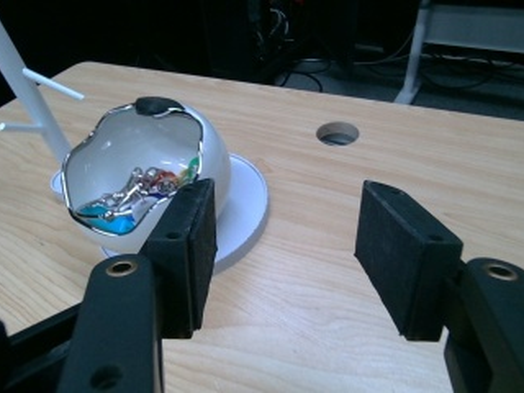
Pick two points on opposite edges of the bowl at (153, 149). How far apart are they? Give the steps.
True size: about 13.2 cm
Opposite edges: (68, 207), (220, 137)
Apparent size = sqrt((220 - 68)^2 + (207 - 137)^2) = 167 px
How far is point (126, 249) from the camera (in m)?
0.263
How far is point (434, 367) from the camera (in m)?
0.230
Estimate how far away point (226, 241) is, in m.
0.306
